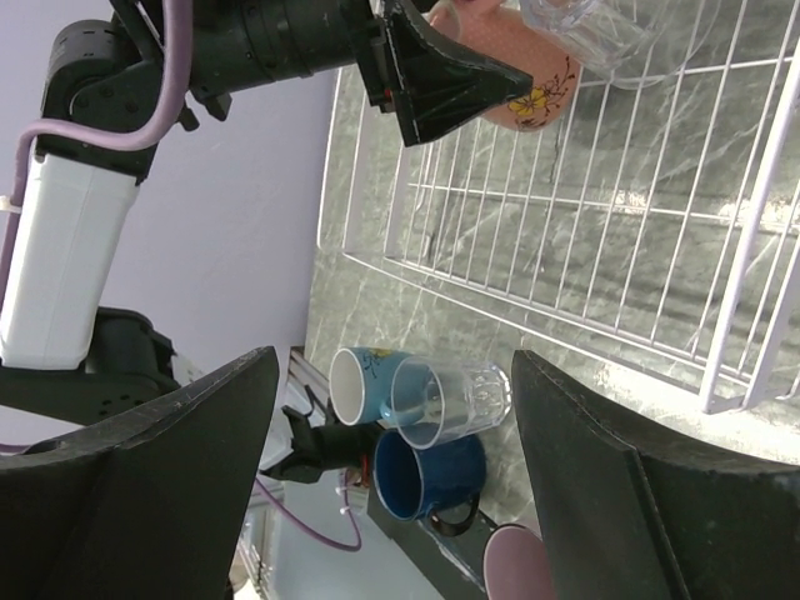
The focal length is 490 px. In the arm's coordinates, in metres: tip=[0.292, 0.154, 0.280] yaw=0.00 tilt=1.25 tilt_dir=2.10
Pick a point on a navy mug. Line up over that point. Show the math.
Navy mug: pixel (426, 475)
Where the gripper would land: (774, 349)
Gap right in the picture ~ -0.257 m
Gap up in the picture ~ -0.120 m
Picture right, in the arm's axes = (cos(yaw), sin(yaw)) = (cos(0.00), sin(0.00)) = (1.000, 0.000)
Picture up, in the arm's axes = (-sin(yaw), cos(yaw)) = (0.000, 1.000)
Move = gap right * picture right + gap up * picture up = -0.257 * (1.000, 0.000) + (-0.120) * (0.000, 1.000) = (-0.257, -0.120) m
Goal = tip + move = (0.292, 0.154) + (-0.257, -0.120) = (0.035, 0.034) m
Length of the move = sqrt((-0.257)**2 + (-0.120)**2) = 0.284 m
Already lined up (within 0.02 m)? 0.284 >= 0.02, so no
